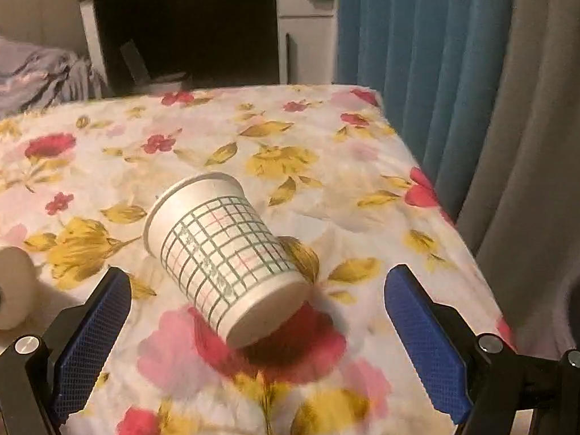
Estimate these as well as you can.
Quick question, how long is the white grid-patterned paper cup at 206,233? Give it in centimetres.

~9.4 cm.

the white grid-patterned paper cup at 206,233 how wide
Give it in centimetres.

~5.5 cm.

